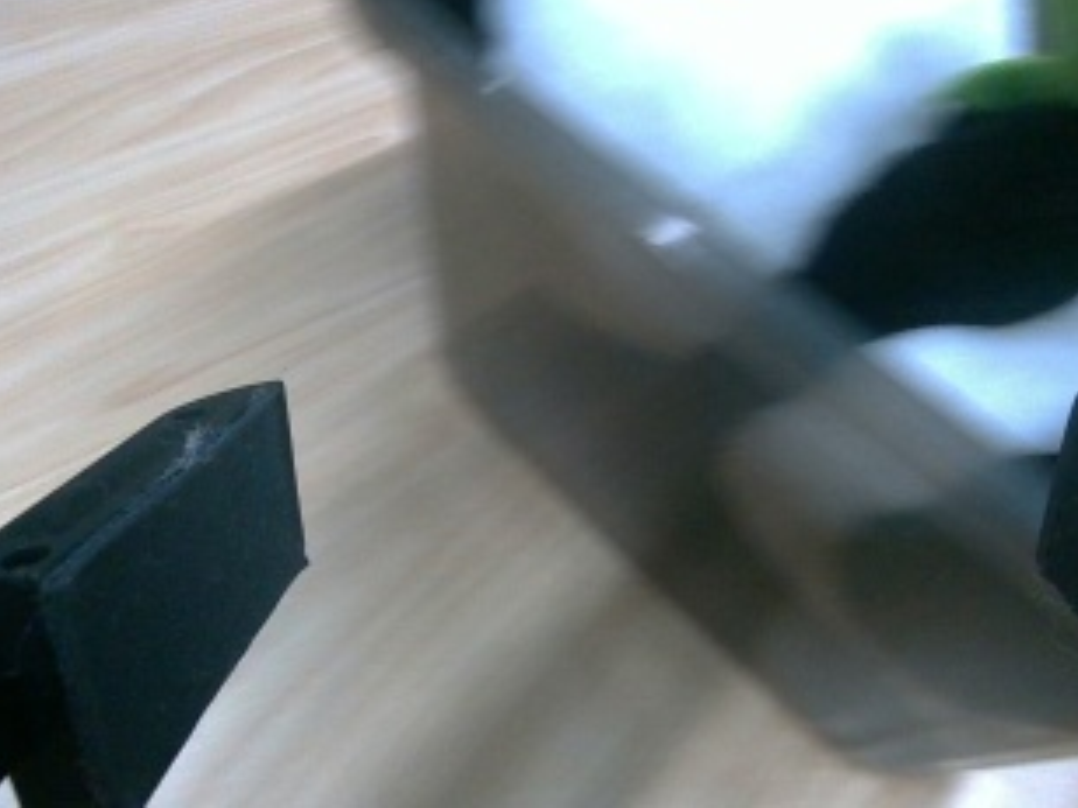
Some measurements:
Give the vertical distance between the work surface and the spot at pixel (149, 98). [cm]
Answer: 0.0 centimetres
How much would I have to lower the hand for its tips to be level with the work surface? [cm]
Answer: 11.5 centimetres
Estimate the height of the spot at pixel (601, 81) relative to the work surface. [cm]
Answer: 11.7 centimetres
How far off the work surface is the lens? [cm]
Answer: 20.7 centimetres
